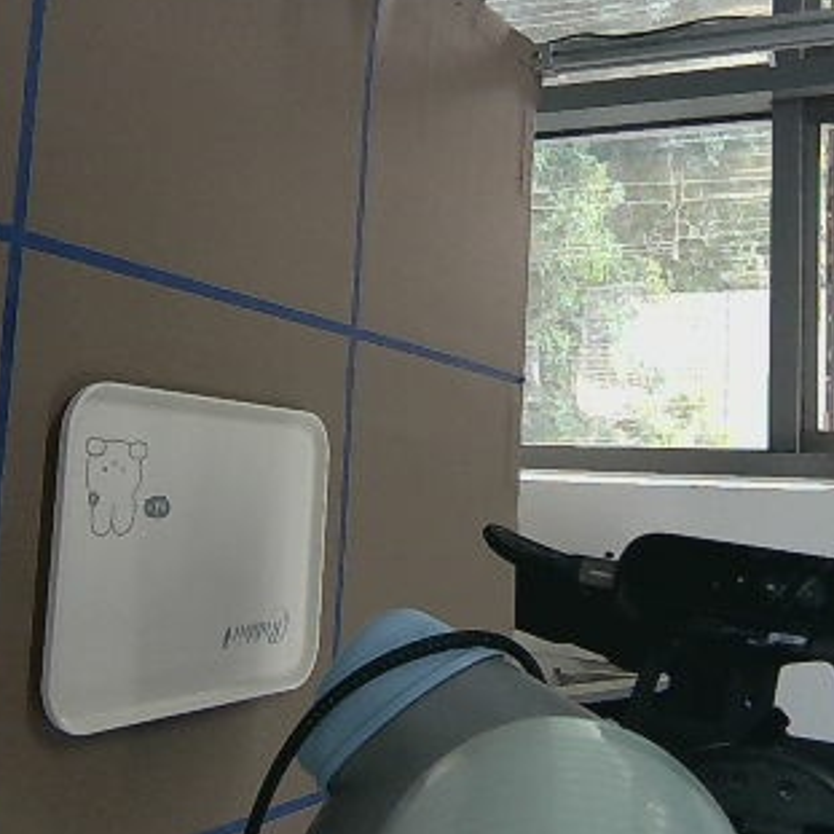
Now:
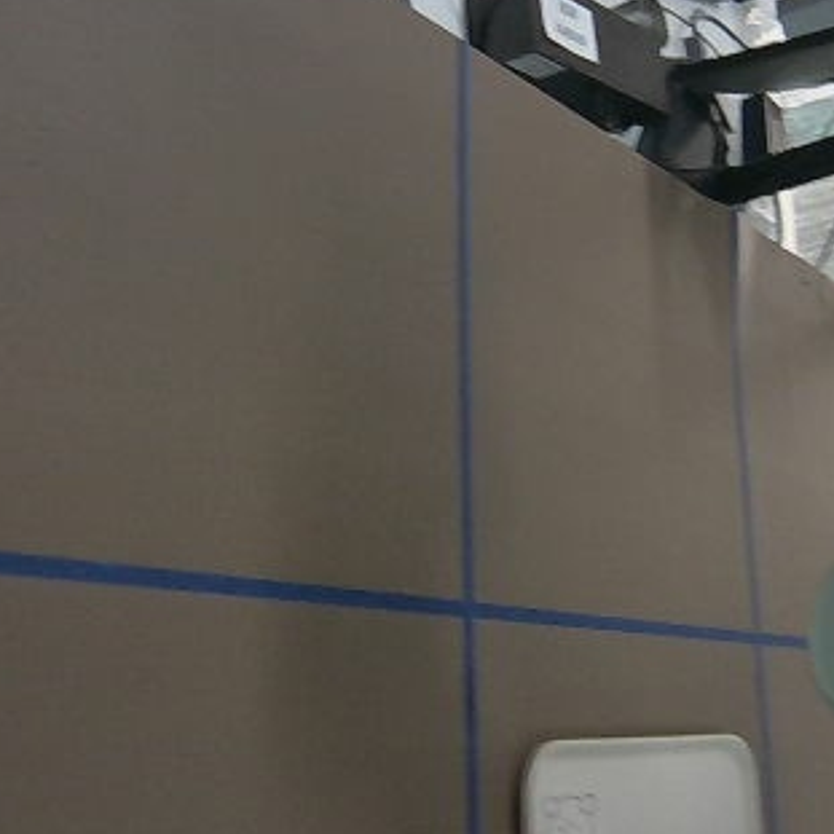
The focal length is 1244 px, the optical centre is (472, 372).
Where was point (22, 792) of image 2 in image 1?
out of view
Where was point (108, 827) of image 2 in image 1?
out of view
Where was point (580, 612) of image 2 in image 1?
[154, 266]
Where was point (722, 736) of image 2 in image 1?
[299, 412]
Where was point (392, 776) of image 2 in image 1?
out of view
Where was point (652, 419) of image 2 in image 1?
[264, 94]
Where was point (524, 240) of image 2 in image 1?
out of view
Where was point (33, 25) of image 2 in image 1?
out of view
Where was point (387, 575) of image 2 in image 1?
out of view
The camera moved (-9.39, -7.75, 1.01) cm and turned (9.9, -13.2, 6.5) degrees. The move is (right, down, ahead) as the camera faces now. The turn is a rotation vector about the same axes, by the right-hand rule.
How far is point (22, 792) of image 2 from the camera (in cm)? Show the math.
In image 1: out of view, so can't triangulate
Depth by eye: about 53.5 cm
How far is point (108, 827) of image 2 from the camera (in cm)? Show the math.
In image 1: out of view, so can't triangulate
Depth by eye: about 56.5 cm
